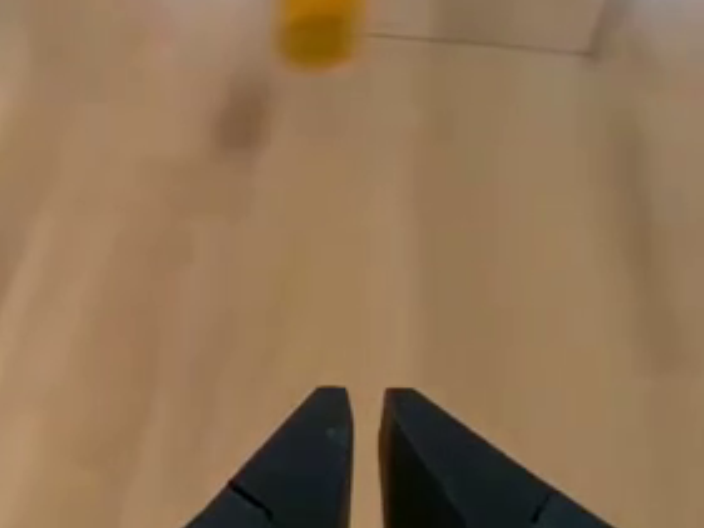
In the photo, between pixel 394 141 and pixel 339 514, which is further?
pixel 394 141

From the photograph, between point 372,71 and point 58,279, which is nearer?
point 58,279

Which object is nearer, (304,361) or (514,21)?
(304,361)

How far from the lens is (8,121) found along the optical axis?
0.530 meters

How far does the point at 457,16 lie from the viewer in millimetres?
627

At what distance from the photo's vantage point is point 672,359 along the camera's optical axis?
1.482 feet

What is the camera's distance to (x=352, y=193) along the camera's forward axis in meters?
0.507

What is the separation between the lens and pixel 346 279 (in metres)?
0.467

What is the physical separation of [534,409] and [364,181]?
7.00 inches

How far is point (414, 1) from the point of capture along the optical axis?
635 mm

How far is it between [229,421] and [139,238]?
0.133m

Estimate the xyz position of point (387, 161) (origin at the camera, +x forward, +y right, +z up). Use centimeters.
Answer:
(52.6, 2.1, 6.6)

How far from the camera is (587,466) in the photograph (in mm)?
408

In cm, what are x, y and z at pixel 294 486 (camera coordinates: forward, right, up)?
(7.3, -0.5, -2.0)

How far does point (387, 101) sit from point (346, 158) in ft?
0.207

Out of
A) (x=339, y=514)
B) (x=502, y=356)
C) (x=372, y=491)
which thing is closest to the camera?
(x=339, y=514)

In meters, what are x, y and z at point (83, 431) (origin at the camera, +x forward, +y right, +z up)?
(0.399, -0.136, -0.085)

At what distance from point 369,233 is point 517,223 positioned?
0.298 feet

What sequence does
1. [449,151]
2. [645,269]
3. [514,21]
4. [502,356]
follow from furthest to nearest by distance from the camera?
1. [514,21]
2. [449,151]
3. [645,269]
4. [502,356]

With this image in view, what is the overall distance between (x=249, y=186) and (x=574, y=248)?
20.1 cm

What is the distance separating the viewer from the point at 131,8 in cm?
61.2

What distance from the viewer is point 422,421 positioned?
9.2 cm

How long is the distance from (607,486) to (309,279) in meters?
0.190
